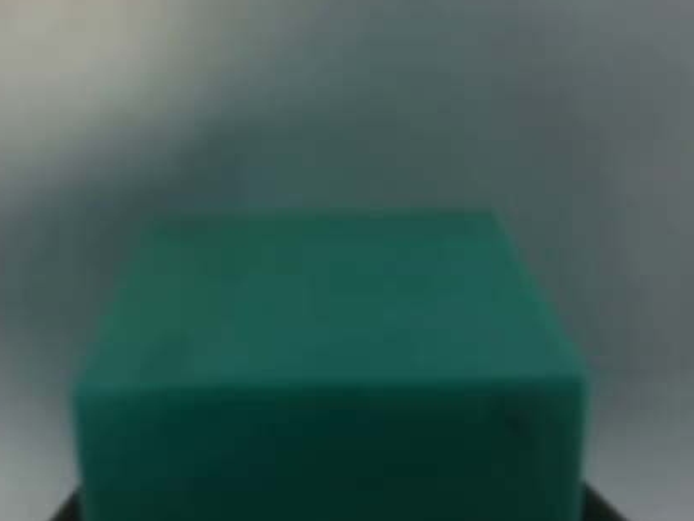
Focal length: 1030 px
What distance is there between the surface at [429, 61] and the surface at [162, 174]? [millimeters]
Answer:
My estimate is 37 millimeters.
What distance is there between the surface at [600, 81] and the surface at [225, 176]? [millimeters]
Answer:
My estimate is 49 millimeters.
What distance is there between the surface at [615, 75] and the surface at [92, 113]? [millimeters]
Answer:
My estimate is 66 millimeters.
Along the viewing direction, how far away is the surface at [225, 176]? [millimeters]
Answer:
I'd estimate 132 millimeters.
